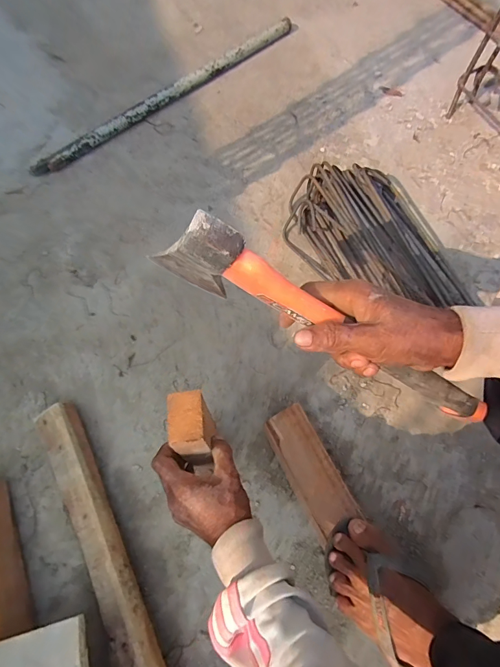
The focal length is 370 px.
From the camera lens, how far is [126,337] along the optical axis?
0.69 m

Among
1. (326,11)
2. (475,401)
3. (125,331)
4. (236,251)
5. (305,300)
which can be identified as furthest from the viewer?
(326,11)

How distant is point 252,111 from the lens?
2.958 ft

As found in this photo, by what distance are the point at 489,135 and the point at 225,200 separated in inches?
24.91

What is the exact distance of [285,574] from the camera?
14.41 inches

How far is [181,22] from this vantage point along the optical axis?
1025 mm

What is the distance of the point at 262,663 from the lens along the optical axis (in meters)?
0.32

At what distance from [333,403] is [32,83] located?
1087mm

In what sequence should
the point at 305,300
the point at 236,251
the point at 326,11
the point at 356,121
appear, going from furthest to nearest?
the point at 326,11 > the point at 356,121 > the point at 305,300 > the point at 236,251

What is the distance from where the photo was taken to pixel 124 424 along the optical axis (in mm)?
634

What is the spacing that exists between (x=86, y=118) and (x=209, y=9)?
496 mm

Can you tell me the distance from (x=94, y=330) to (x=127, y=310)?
70mm

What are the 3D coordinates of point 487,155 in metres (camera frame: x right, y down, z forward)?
(0.539, -0.405, 0.832)

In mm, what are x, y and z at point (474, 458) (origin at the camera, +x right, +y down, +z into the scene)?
(374, 208, 611)

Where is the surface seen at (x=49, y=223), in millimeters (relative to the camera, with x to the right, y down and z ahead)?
(-431, -236, 788)

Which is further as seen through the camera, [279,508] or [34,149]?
[34,149]

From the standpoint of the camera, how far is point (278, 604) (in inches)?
13.31

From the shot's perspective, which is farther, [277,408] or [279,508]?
[277,408]

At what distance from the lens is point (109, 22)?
1032 mm

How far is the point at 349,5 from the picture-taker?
104.7cm

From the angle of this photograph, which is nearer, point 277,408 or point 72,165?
point 277,408

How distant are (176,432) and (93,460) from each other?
279 mm

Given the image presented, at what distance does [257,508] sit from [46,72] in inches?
46.20
